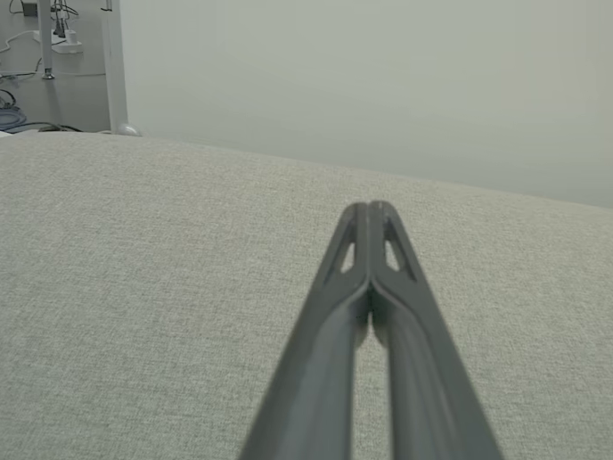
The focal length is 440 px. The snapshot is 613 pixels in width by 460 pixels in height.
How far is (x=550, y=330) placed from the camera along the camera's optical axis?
0.29 meters

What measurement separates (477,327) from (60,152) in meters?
0.40

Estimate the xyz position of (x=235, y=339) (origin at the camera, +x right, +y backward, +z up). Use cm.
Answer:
(-4.0, -26.2, -6.2)

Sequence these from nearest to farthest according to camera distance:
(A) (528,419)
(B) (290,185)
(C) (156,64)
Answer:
1. (A) (528,419)
2. (B) (290,185)
3. (C) (156,64)

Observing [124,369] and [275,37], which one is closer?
[124,369]

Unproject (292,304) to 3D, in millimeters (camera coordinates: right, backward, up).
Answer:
(-8, -285, -47)

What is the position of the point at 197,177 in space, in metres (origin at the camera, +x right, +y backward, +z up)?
(-0.098, -0.401, 0.048)

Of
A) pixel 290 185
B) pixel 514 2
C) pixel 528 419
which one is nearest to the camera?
pixel 528 419

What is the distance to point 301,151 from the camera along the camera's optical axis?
71.5 cm

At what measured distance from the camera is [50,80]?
1483mm

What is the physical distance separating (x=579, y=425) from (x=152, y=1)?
677mm

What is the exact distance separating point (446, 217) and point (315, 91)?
347mm

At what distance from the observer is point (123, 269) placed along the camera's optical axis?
29.7 centimetres

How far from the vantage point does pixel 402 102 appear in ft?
2.10

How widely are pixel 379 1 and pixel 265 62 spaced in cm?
18.7

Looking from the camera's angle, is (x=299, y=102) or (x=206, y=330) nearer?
(x=206, y=330)

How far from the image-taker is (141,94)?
696 millimetres

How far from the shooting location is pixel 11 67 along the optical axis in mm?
1534

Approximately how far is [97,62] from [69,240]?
161.4 centimetres

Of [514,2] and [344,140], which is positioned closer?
[514,2]

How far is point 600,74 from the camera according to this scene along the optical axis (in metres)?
0.57

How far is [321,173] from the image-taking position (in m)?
0.45

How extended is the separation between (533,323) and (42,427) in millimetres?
287
